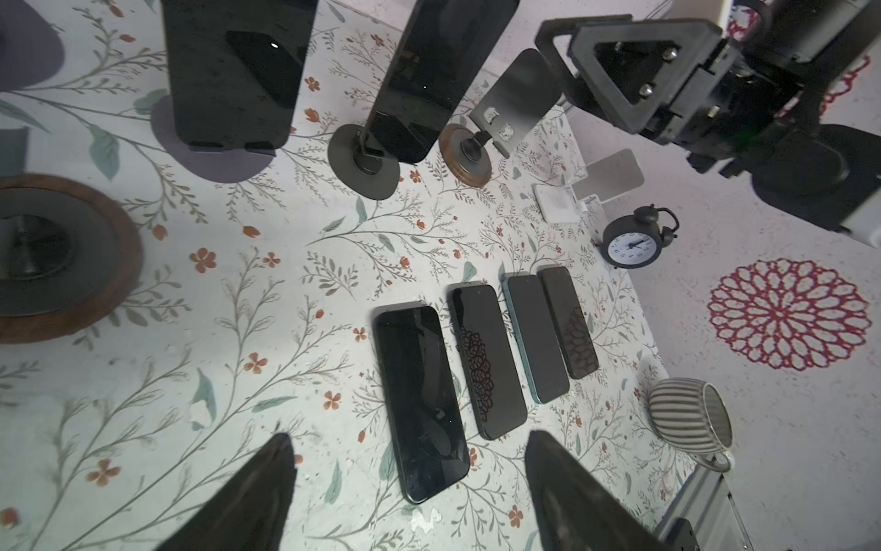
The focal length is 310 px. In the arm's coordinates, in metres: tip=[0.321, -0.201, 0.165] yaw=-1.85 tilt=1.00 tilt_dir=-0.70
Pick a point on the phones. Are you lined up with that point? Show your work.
Phones: at (419, 400)
Where the gripper would land if it went straight down: (290, 432)
Offset right in the picture ≈ 0.104 m
Offset up in the picture ≈ 0.021 m
Picture right, in the arm's axes = (cos(yaw), sin(yaw)) = (cos(-1.85), sin(-1.85)) = (-0.276, -0.961)
Picture up, in the arm's axes = (-sin(yaw), cos(yaw)) = (0.961, -0.276)
Move = offset right × picture right + offset up × picture up = 0.104 × (-0.276, -0.961) + 0.021 × (0.961, -0.276) = (-0.009, -0.106) m
New position = tip + move = (0.321, -0.201) + (-0.009, -0.106) = (0.312, -0.307) m
Length of the move = √((-0.009)² + (-0.106)²) = 0.106 m
Lined up (within 0.02 m)? 0.106 ≥ 0.02, so no
